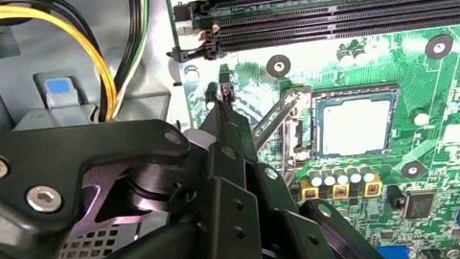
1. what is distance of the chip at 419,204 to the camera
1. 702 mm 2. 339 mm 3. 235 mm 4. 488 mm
3
